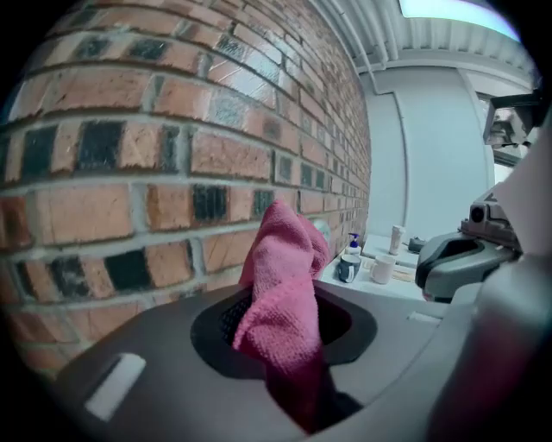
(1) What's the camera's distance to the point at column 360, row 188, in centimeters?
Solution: 74.0 centimeters.
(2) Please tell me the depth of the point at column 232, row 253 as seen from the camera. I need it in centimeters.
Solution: 17.0 centimeters.
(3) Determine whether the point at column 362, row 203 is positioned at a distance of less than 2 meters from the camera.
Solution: Yes.
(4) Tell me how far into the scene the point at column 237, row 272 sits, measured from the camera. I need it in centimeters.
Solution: 18.0 centimeters.
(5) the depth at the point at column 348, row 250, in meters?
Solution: 0.477 meters.
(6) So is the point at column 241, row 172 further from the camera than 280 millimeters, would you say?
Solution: No.
